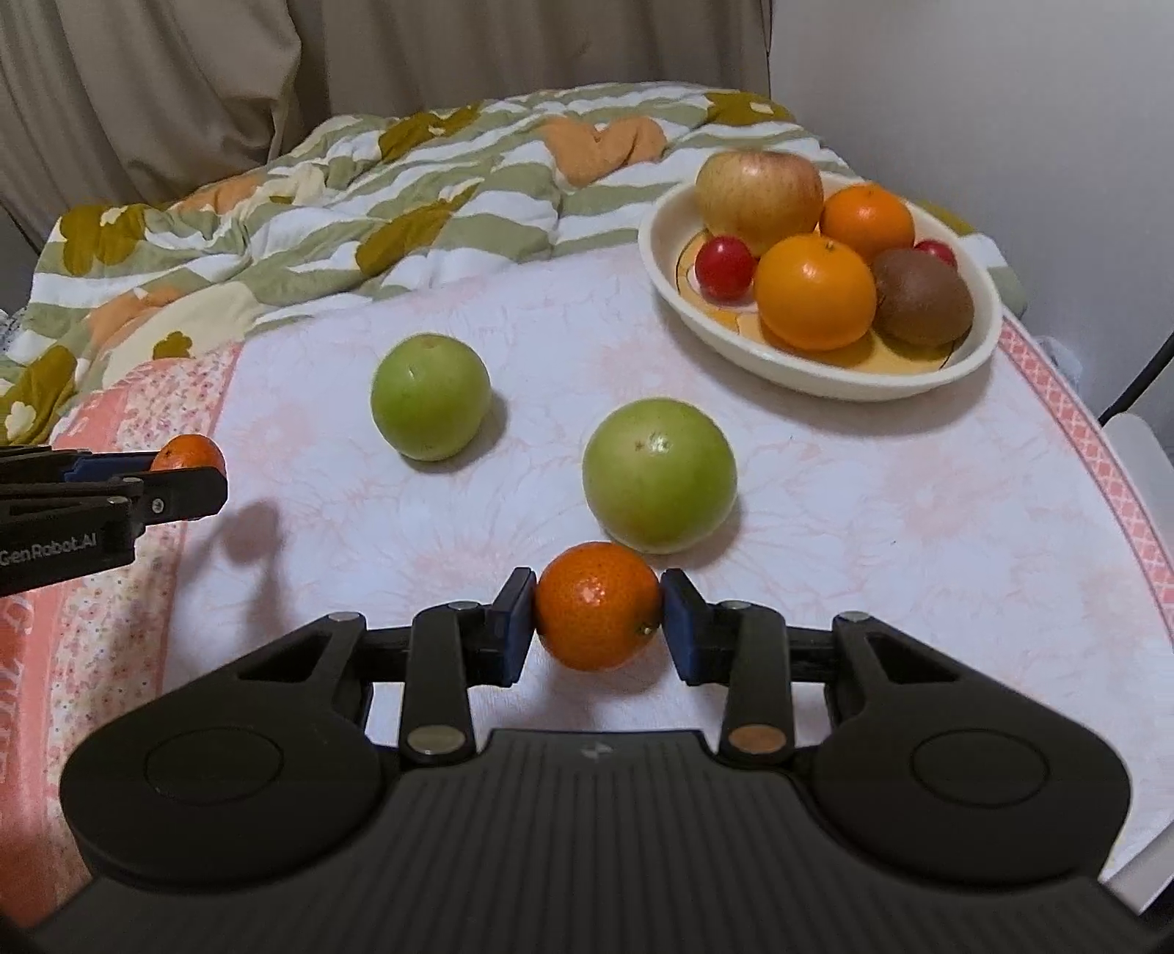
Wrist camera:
Q: If I want to set a napkin beside the brown kiwi located at (923, 299) on the side away from the apple located at (658, 465), which side of the brown kiwi located at (923, 299) is that in the image, left or right? Format: JSON
A: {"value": "right"}
Q: If this photo were flipped horizontally, left to right, would the apple located at (658, 465) be on the right or left side of the brown kiwi located at (923, 299)? Format: JSON
A: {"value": "right"}
Q: In a top-to-bottom list of what's in the photo, would the brown kiwi located at (923, 299) be placed after the apple located at (658, 465)? Format: JSON
A: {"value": "no"}
